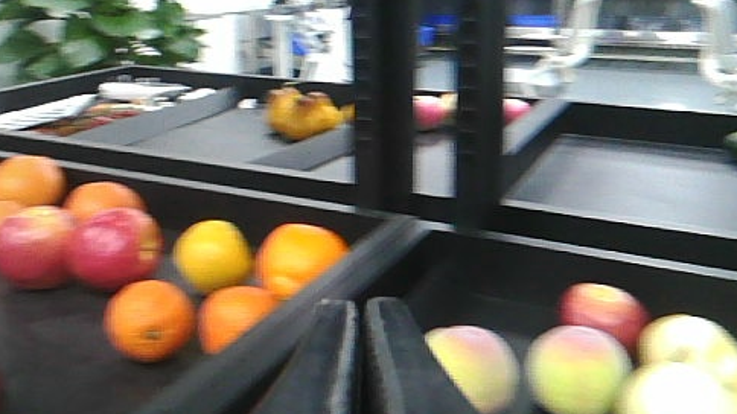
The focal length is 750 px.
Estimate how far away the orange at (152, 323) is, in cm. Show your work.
Actual size ≈ 7.8 cm
Endpoints: (119, 289), (178, 349)
Apparent size = √((178 - 119)² + (349 - 289)²) = 84 px
Distance from the camera = focal length · actual size / apparent size = 750 · 7.8 / 84 = 69.6 cm
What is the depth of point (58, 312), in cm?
79.9
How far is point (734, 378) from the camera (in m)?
0.598
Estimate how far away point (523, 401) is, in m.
0.646
